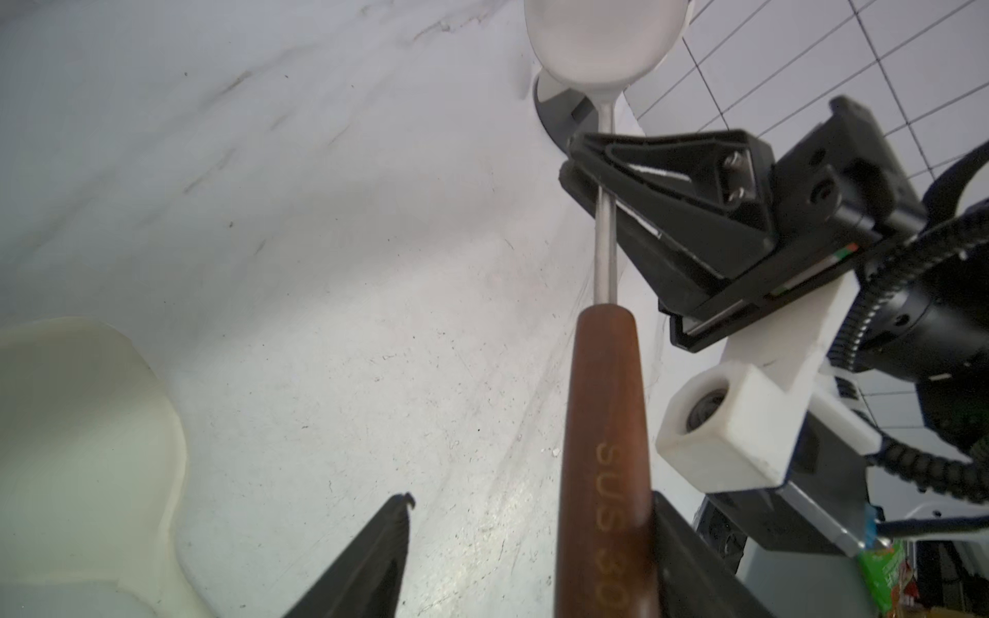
Query: the move, not forward, that aims the claw at the wooden handle at [605, 428] in millimeters? Roughly is fine. Tell me briefly.
Result: Approximately 23 mm right and 24 mm up.
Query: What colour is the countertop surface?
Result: The surface is white with faint grey veins.
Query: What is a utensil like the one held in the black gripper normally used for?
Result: It is normally used for scooping, stirring or serving food.
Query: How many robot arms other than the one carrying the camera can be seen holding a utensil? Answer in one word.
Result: One
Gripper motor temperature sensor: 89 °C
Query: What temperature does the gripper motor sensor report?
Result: 89 °C
